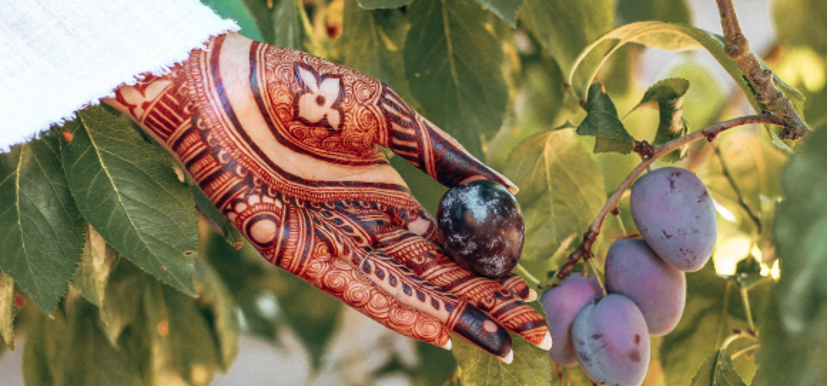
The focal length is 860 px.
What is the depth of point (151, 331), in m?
0.48
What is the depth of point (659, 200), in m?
0.34
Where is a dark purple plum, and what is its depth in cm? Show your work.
Position in the image: (675, 217)
Edge pixels: (653, 171), (700, 267)
Apparent size = sqrt((700 - 653)^2 + (267 - 171)^2) = 107 px
True size ≈ 4.1 cm
Distance from the camera = focal length * true size / apparent size = 860 * 4.1 / 107 = 33.0 cm
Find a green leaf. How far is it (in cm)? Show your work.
Position in the image: (682, 44)
Edge pixels: (602, 36), (802, 96)
Apparent size = sqrt((802 - 602)^2 + (96 - 36)^2) = 209 px
True size ≈ 9.0 cm
Distance from the camera = focal length * true size / apparent size = 860 * 9.0 / 209 = 37.0 cm
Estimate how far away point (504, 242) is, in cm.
31.9
